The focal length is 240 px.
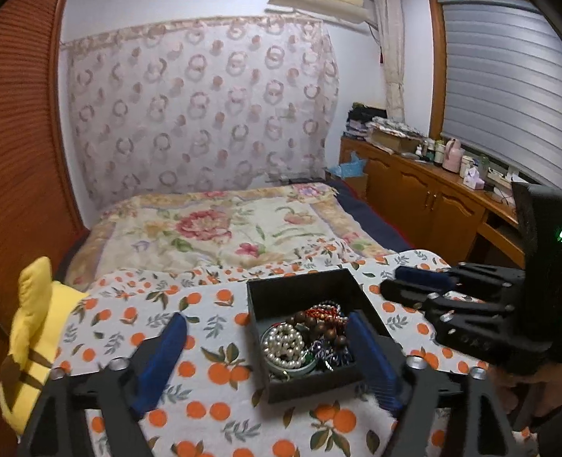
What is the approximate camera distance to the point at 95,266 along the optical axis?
0.673 m

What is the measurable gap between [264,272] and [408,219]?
4.194 feet

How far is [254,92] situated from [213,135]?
0.499 meters

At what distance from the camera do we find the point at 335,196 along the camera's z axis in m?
1.373

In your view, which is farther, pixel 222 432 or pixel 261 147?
pixel 261 147

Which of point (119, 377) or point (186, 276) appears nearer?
point (119, 377)

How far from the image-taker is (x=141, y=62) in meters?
1.315

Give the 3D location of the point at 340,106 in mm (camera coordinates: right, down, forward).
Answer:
(573, -1168, 2041)

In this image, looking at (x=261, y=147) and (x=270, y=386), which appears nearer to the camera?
(x=270, y=386)

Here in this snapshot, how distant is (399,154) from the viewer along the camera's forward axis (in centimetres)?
158.8

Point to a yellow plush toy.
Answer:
(32, 337)

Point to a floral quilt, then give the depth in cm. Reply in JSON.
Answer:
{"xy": [220, 227], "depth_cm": 104.8}

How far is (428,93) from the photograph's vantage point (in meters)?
1.509

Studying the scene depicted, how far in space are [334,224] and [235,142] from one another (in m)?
1.249

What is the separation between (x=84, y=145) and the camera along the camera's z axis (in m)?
1.422

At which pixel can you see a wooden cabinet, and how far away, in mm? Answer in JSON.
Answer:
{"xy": [425, 207], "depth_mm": 1391}

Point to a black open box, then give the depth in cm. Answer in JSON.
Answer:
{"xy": [268, 293], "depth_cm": 27.6}

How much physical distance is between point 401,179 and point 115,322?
1777mm

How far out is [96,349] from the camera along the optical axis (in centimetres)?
21.0

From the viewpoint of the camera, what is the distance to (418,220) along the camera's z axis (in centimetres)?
146.2

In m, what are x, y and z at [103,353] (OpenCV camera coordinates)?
(-0.219, 0.149, 0.207)

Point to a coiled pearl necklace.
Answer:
(284, 345)
